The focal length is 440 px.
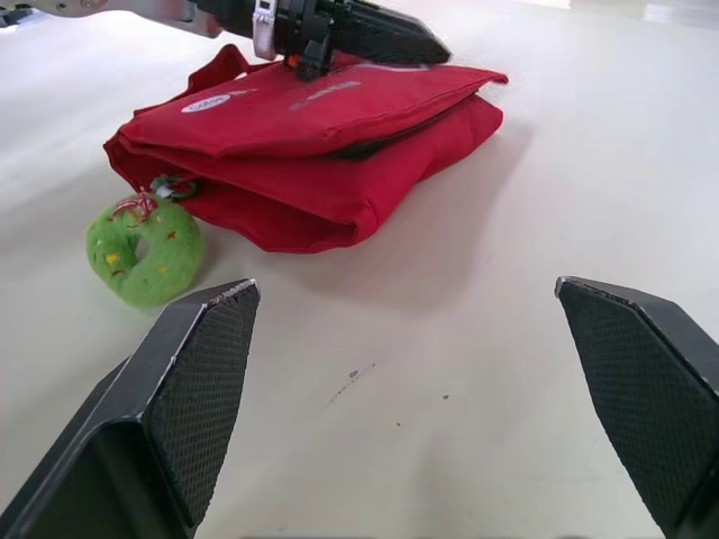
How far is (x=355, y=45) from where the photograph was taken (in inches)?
10.33

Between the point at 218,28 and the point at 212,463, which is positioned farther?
the point at 218,28

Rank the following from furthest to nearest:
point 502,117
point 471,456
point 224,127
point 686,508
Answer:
point 502,117 → point 224,127 → point 471,456 → point 686,508

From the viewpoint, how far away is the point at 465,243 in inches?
8.76

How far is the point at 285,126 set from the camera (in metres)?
0.20

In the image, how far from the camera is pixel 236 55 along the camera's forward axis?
293mm

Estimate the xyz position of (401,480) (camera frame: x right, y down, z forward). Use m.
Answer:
(0.014, 0.072, 0.148)

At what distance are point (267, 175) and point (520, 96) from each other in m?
0.21

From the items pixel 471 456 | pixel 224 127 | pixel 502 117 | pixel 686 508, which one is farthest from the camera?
pixel 502 117

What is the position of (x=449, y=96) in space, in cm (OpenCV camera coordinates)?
(4.7, -9.1, 23.0)

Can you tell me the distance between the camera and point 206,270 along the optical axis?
234 mm

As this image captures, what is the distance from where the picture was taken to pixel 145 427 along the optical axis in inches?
2.22

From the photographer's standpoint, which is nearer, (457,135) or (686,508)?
(686,508)

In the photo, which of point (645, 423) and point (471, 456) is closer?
point (645, 423)

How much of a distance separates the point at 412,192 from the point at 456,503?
6.58 inches

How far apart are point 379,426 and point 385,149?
0.429 ft

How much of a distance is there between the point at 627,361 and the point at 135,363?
0.08 metres

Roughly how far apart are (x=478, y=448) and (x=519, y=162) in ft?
0.58

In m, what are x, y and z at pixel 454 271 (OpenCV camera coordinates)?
(0.044, 0.001, 0.210)

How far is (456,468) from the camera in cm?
14.7

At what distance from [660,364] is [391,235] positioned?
0.17 m

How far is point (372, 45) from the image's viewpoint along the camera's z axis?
264 mm

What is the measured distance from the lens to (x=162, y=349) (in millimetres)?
66
